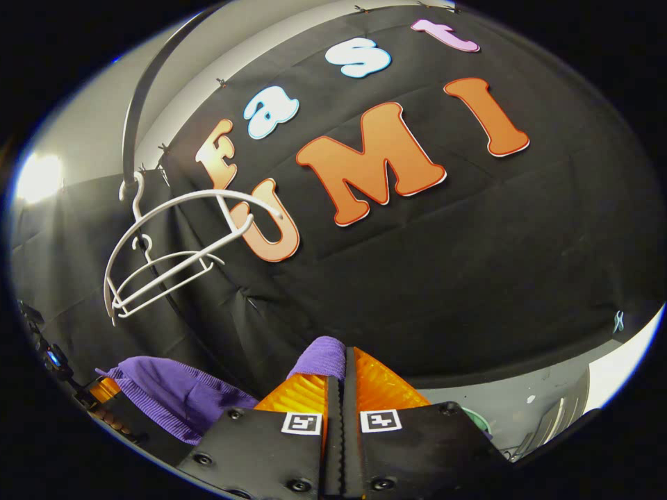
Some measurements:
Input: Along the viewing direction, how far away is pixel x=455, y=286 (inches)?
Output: 26.1 in
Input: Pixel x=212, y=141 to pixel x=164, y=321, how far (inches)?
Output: 37.0 in
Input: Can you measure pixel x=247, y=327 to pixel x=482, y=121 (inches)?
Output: 49.6 in
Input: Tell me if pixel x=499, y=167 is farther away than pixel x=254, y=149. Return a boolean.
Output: false
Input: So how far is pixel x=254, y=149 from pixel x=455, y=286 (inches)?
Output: 36.0 in
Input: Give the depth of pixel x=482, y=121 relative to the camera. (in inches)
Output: 17.5 in
